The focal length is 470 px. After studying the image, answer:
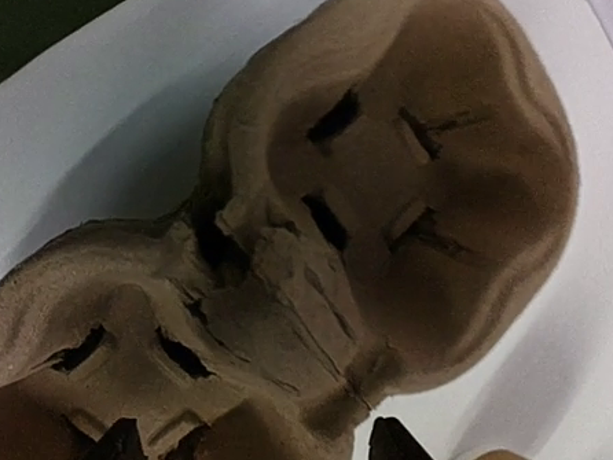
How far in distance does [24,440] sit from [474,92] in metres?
0.17

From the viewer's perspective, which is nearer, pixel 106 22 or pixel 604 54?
pixel 106 22

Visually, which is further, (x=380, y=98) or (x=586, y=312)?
(x=586, y=312)

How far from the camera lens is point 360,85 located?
14.6 cm

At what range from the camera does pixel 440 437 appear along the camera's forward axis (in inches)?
9.06

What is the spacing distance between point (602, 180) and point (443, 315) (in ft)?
0.67

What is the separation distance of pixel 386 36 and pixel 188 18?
0.305ft

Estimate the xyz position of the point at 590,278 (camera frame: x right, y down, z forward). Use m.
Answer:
(0.184, 0.033, 0.265)

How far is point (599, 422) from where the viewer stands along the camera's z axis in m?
0.29

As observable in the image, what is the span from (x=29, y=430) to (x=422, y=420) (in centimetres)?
18.3

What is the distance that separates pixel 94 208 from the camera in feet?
0.52

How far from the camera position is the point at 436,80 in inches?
5.53

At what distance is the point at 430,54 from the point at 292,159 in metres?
0.05

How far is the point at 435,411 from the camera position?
8.89 inches

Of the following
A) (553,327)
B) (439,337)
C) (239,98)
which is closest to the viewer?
(239,98)

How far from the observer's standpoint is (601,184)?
262mm

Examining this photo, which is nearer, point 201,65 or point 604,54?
point 201,65

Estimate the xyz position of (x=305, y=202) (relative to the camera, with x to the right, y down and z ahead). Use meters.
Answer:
(0.000, -0.009, 0.145)

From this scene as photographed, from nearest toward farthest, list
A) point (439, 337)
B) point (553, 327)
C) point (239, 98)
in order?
point (239, 98) → point (439, 337) → point (553, 327)

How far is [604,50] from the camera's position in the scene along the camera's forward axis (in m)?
0.26

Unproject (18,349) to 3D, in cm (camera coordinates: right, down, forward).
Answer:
(-6.4, 2.8, 9.0)

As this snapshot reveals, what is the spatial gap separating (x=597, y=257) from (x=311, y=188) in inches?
8.91

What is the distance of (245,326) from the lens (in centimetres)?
9.7
